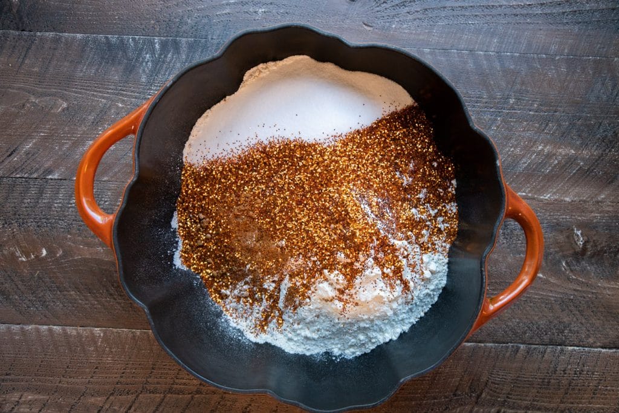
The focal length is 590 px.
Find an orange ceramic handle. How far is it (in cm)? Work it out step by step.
Pixel: (90, 169)
Endpoints: (86, 225), (149, 100)
Apparent size = √((149 − 86)² + (225 − 100)²) = 140 px
Actual size ≈ 9.0 cm
Distance = focal length × actual size / apparent size = 590 × 9.0 / 140 = 37.9 cm
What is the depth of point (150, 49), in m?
0.45
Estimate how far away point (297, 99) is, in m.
0.43
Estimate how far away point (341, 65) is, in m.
0.42
